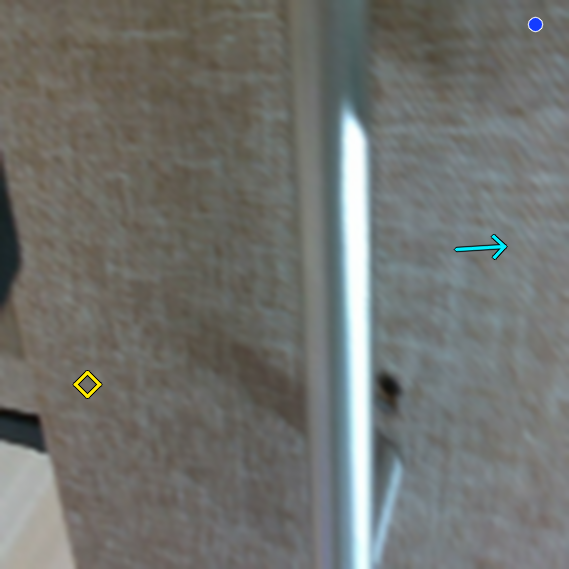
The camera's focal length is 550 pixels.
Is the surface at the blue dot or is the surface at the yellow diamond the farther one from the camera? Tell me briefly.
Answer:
I'd go with the surface at the yellow diamond.
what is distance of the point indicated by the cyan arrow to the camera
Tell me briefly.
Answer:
Maybe 108 mm.
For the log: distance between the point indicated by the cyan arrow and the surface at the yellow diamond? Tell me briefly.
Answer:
~119 mm
